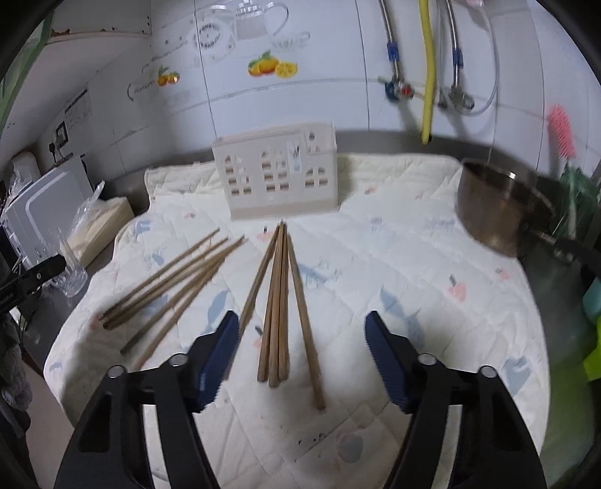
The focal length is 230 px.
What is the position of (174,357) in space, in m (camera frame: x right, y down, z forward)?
(-0.047, 0.038, 0.072)

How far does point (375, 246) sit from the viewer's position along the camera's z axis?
0.298 meters

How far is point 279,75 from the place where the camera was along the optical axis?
1.169 ft

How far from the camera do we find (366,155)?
16.61 inches

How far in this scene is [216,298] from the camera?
0.847 ft

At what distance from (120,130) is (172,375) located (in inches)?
27.33

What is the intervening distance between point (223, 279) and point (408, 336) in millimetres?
224

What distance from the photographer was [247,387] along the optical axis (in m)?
0.172

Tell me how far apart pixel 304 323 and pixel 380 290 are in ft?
0.294

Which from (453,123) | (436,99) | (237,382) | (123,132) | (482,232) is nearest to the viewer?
(237,382)

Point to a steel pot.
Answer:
(500, 203)

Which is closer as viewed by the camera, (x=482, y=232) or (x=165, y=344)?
(x=165, y=344)

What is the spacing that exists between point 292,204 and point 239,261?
0.435ft

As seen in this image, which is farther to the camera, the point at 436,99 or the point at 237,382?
the point at 436,99

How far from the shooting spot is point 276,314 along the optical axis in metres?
0.226

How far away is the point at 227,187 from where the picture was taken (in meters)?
0.362

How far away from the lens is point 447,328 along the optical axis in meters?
0.186

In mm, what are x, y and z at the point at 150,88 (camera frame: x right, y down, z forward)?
(-359, -403, 358)
